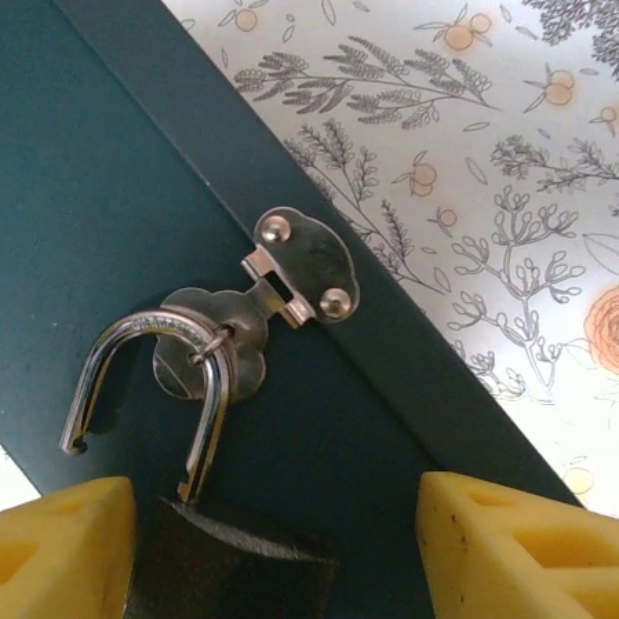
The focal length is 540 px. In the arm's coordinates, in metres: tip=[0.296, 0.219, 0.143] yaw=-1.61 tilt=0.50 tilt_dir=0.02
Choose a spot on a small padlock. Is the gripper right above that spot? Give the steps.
Small padlock: at (215, 564)
Where the gripper would land: (277, 492)
Gap right in the image ≈ -0.010 m
Gap up in the image ≈ -0.005 m
Image right, in the arm's axes = (cos(yaw), sin(yaw)) = (cos(-1.61), sin(-1.61)) = (-0.039, -0.999)
Image up, in the arm's axes = (-sin(yaw), cos(yaw)) = (0.999, -0.039)
Move = gap right × image right + gap up × image up = -0.010 × (-0.039, -0.999) + (-0.005) × (0.999, -0.039) = (-0.005, 0.010) m
Goal = tip + move = (0.296, 0.219) + (-0.005, 0.010) = (0.291, 0.229) m
Length of the move = √((-0.005)² + 0.010²) = 0.011 m
Lined up (within 0.02 m)? 0.011 < 0.02, so yes
